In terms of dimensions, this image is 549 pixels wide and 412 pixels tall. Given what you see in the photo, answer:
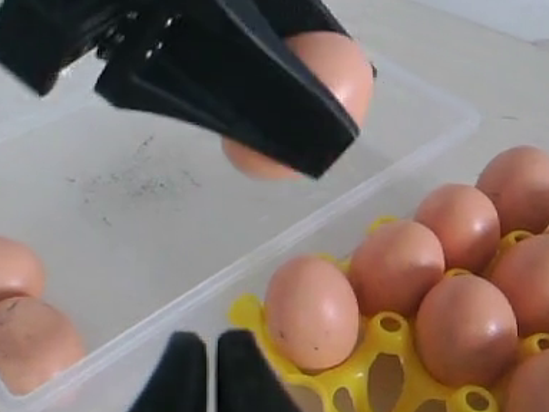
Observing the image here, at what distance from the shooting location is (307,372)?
1.074 feet

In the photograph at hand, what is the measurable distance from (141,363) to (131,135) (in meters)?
0.212

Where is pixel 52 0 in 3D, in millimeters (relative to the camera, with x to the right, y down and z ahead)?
(-55, -51, 170)

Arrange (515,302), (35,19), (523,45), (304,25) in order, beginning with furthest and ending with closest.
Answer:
(523,45), (515,302), (304,25), (35,19)

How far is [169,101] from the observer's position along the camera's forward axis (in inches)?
8.08

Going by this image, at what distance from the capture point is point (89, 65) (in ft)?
1.666

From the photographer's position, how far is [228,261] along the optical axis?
416 mm

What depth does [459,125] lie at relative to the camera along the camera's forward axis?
43.0 cm

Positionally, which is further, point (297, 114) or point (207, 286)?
point (207, 286)

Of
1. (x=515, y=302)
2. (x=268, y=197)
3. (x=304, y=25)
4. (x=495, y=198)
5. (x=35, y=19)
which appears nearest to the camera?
(x=35, y=19)

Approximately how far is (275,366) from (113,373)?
0.074 m

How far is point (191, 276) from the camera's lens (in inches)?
15.93

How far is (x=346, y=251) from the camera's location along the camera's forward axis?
0.417 metres

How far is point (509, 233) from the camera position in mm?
381

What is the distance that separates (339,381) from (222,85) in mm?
171

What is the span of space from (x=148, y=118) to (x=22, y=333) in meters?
0.237

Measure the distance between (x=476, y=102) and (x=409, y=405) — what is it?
0.314 m

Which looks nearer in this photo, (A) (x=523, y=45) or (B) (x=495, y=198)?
(B) (x=495, y=198)

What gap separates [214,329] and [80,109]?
0.234 metres

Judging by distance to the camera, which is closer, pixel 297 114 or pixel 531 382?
pixel 297 114

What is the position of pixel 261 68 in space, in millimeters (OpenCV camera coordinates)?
(-4, -38, 194)

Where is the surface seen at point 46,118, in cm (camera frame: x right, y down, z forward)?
(-16.4, -6.3, 49.6)

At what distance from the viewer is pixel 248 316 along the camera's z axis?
34.4cm
